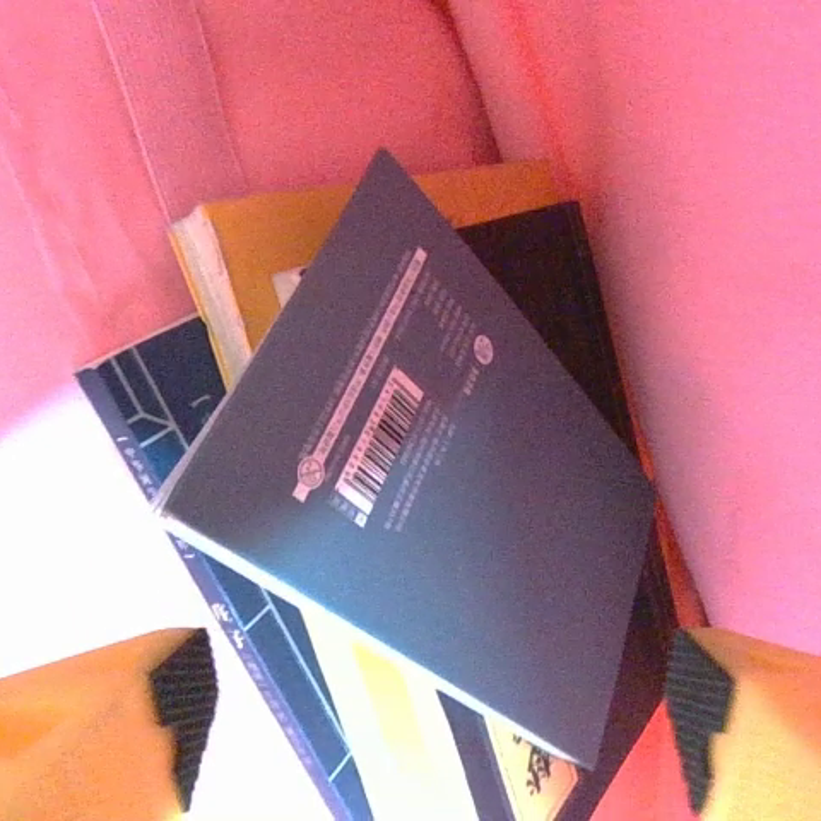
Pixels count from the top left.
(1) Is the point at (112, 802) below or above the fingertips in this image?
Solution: below
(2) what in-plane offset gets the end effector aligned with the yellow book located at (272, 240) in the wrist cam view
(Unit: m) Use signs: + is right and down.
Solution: -0.039, -0.039
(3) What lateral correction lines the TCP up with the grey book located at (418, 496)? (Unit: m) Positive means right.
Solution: -0.005
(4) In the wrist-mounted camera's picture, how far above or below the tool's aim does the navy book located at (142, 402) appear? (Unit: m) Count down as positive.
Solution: -0.008
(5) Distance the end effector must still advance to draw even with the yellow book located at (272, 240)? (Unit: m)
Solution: 0.090
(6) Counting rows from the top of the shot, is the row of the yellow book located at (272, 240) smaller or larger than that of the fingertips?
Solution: smaller
